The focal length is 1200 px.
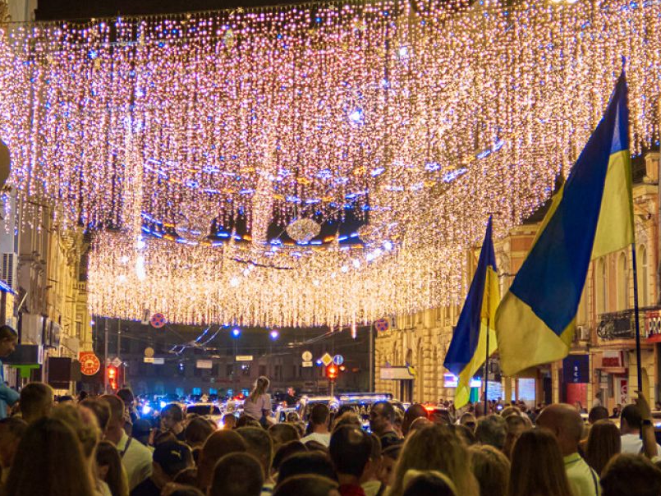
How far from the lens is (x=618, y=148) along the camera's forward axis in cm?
1088

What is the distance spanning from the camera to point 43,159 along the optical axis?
33399mm

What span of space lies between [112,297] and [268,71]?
1274 inches

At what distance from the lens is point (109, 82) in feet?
87.2

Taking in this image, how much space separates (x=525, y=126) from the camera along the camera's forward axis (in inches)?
1251

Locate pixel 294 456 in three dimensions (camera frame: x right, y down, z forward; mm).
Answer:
(-182, 1061, 6139)

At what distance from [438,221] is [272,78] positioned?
20436 mm

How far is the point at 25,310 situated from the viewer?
163 ft

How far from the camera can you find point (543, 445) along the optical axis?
6.05 meters

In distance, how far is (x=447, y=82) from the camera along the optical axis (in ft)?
89.8

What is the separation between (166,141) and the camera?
1240 inches

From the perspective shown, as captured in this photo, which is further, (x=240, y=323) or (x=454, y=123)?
(x=240, y=323)

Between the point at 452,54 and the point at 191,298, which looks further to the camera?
the point at 191,298

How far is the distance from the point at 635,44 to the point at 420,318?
168 feet

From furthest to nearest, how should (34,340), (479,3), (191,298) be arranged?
(191,298), (34,340), (479,3)

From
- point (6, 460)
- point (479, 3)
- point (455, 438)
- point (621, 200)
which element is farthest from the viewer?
point (479, 3)

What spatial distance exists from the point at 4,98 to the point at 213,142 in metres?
5.33

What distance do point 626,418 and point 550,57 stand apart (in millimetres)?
16461

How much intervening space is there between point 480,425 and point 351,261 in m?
40.4

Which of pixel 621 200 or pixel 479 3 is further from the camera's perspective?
pixel 479 3

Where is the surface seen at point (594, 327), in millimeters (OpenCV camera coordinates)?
(10422, 3136, 46807)

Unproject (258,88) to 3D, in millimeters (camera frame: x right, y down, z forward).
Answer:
(-1583, -3530, 26771)

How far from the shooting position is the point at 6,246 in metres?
45.7
